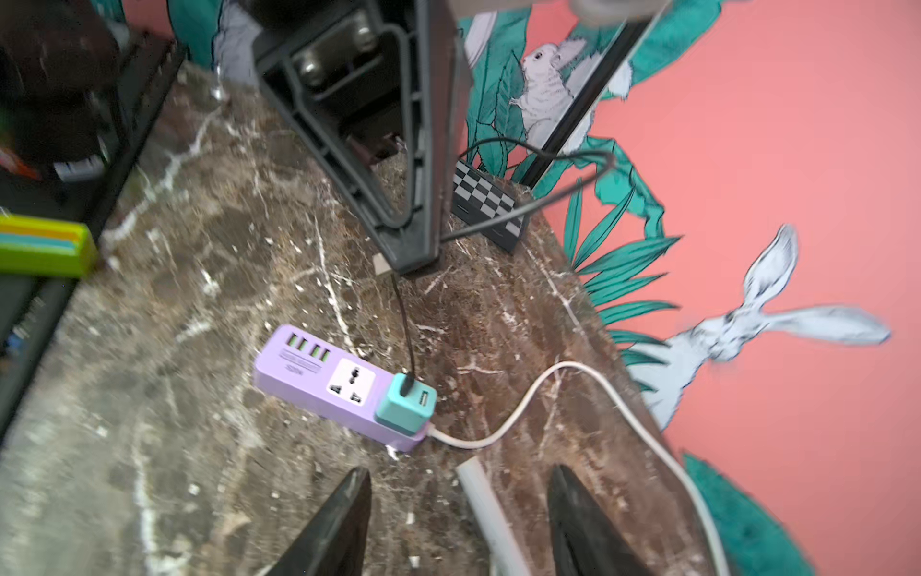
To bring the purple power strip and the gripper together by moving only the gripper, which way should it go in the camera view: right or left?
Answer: Left
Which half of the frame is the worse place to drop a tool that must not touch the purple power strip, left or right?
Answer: Left
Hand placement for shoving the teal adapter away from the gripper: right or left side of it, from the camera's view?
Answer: Right
